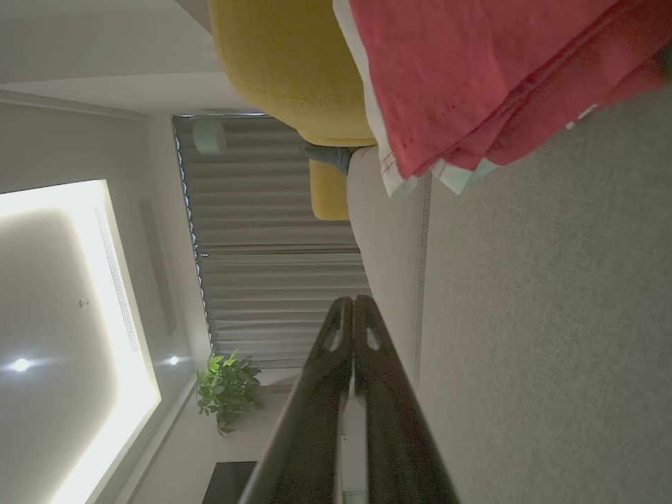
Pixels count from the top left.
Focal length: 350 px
In the actual world, the spot at pixel [358, 284] is how far from the garment seen at [463, 78] in m? Tell me briefly. About 3.99 m.
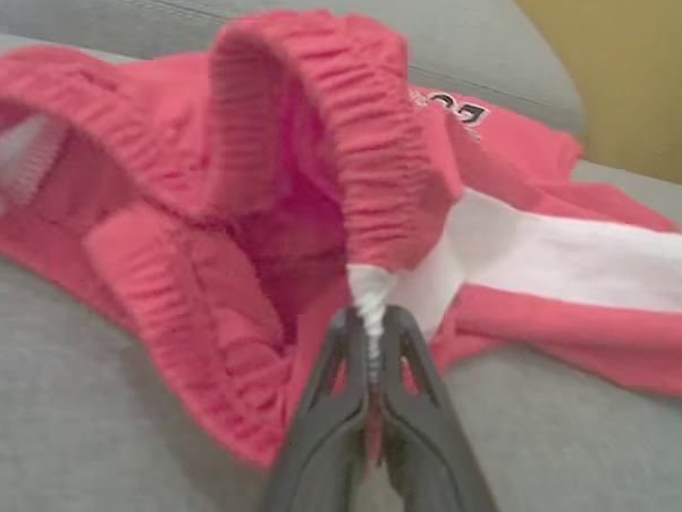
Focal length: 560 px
In the actual world, the spot at pixel [498, 294] is how far from the spot at pixel [632, 387] in m? Tell me briefly. About 0.06 m.
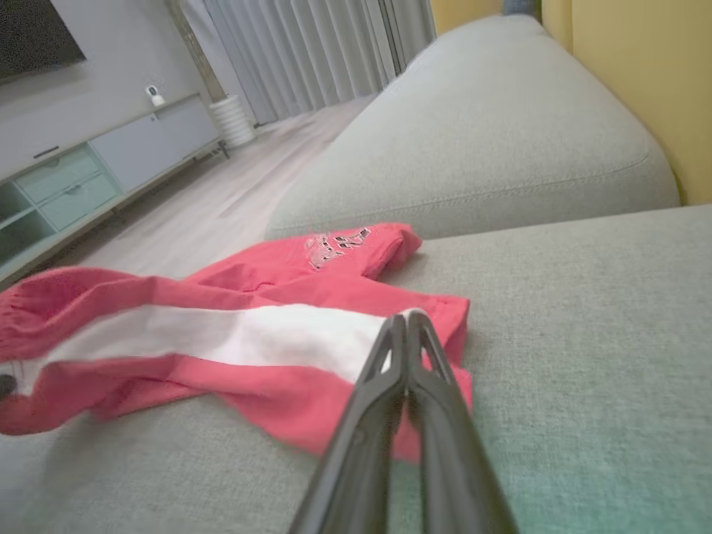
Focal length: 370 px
In the actual world, the pale floor seen at [225, 200] is how far from the TV cabinet seen at [39, 189] in m? Tell me briefly. About 0.84 m.
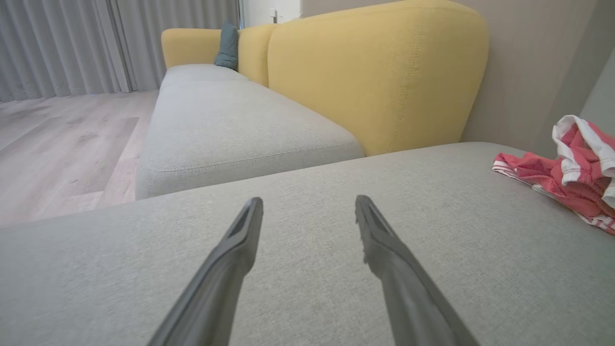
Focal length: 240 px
In the actual world, the yellow backrest seen at [374, 72] is how far from the teal pillow seen at [227, 45] in m? Tell me briefly. About 1.91 m.
